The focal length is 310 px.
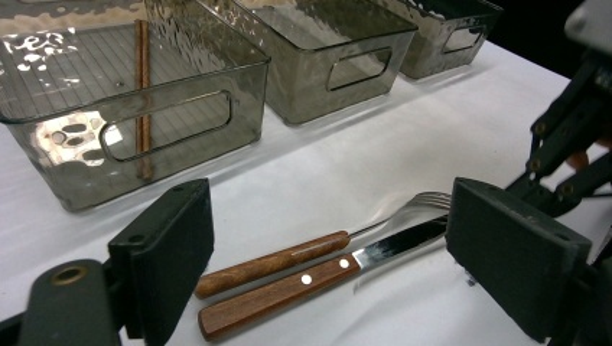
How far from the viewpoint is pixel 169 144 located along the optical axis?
211 mm

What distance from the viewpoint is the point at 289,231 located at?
217 mm

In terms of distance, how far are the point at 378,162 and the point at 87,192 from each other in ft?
0.72

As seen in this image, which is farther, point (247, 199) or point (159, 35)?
point (159, 35)

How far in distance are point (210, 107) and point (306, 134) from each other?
0.09m

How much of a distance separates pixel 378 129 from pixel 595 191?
0.18 meters

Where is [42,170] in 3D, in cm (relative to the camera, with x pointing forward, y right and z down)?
(16.9, -14.3, -0.1)

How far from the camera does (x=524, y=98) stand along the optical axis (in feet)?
1.36

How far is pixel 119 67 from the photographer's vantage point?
312mm

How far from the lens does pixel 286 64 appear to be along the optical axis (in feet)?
0.84

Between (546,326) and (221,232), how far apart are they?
0.18 metres

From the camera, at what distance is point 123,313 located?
0.06 metres

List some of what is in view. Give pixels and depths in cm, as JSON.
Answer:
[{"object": "wooden-handled knife", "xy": [279, 297], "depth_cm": 17.6}, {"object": "matching fork", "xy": [270, 264], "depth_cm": 18.5}]

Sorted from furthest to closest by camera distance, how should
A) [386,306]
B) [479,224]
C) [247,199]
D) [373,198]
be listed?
[373,198], [247,199], [386,306], [479,224]

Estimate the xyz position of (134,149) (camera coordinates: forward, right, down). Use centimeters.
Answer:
(24.0, -13.1, -1.9)

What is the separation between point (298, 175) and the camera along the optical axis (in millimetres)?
255

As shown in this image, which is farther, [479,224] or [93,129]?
[93,129]

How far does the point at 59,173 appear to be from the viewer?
6.83 inches
